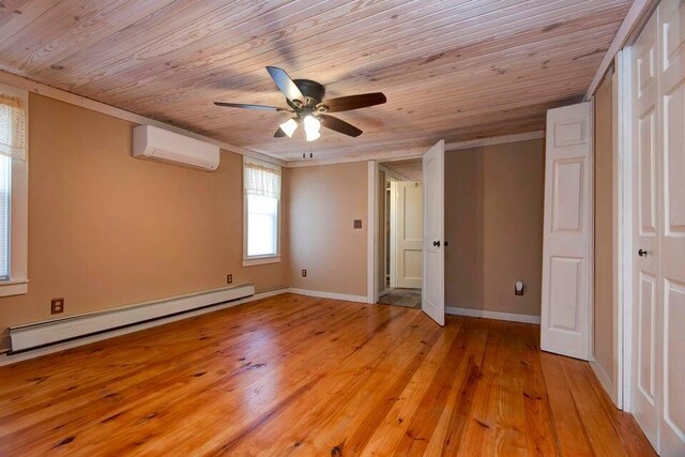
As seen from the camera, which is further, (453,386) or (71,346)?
(71,346)

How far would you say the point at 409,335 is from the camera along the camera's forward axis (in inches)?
122

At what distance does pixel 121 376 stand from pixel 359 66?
2668 millimetres

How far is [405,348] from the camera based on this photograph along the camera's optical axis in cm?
278

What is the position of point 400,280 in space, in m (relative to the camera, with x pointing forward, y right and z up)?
(5.80, 1.07, -0.96)

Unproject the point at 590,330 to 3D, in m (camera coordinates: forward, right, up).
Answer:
(2.48, 1.94, -0.80)

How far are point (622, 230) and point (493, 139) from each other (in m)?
2.19

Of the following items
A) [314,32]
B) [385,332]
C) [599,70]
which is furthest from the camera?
[385,332]

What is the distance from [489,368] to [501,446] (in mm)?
935

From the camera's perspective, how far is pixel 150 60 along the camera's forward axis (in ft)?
6.90

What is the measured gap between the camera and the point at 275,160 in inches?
191

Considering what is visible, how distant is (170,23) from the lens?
1714 mm

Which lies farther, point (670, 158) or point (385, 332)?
point (385, 332)

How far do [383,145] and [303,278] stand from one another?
7.79 feet

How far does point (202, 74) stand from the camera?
2281 millimetres

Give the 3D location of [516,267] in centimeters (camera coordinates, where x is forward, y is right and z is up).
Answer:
(364, 200, -44)

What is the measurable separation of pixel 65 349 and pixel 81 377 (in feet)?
2.26

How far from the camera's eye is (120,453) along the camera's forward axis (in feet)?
4.68

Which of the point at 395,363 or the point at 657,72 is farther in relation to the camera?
the point at 395,363

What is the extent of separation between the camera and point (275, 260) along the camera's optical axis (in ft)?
16.0

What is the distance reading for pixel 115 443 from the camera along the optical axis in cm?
149

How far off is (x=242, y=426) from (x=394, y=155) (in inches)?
142

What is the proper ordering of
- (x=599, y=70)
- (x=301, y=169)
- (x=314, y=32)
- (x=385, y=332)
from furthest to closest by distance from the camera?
(x=301, y=169) > (x=385, y=332) > (x=599, y=70) > (x=314, y=32)
